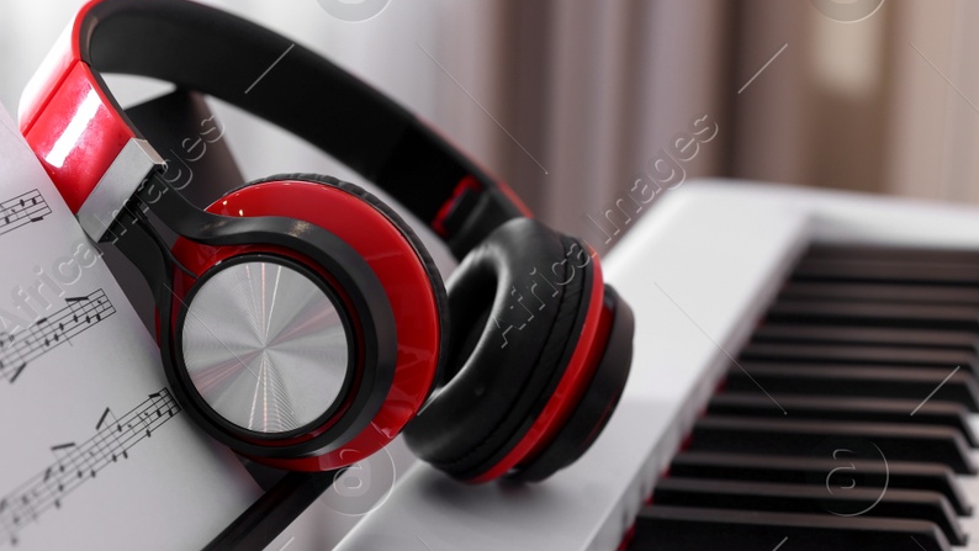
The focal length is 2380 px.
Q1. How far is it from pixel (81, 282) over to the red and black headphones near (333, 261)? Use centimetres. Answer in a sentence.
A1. A straight line from pixel (81, 282) to the red and black headphones near (333, 261) would be 6.7 cm long.

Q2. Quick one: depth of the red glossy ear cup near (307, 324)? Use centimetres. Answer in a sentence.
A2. From the viewpoint of this photo, the red glossy ear cup near (307, 324) is 61.1 cm away.

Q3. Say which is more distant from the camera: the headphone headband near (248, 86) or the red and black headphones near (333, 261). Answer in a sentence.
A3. Comparing how far the headphone headband near (248, 86) and the red and black headphones near (333, 261) are from the camera, the farther is the headphone headband.

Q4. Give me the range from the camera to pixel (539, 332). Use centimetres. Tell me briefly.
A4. Pixel (539, 332) sits 65.1 cm from the camera.

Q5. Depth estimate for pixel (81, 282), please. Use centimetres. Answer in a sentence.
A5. Seen from the camera, pixel (81, 282) lies at a depth of 61.3 cm.

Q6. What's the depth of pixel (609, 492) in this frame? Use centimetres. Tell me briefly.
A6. Pixel (609, 492) sits 67.6 cm from the camera.

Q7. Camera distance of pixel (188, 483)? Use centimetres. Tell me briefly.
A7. In camera coordinates, pixel (188, 483) has a depth of 61.0 cm.

